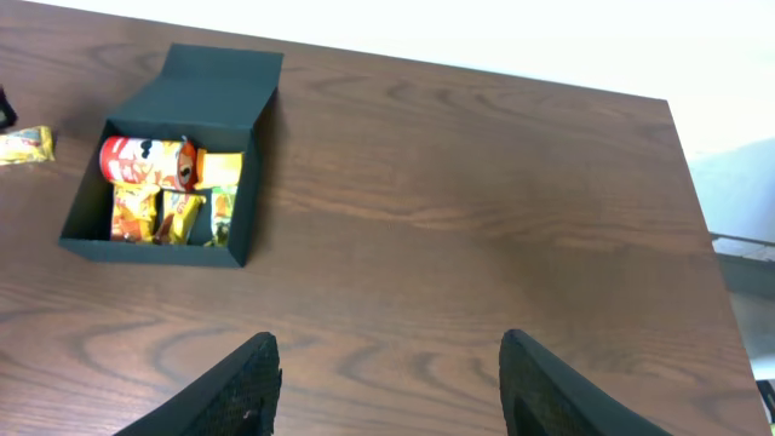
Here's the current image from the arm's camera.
Q1. How broad is the can?
A1. 61 mm

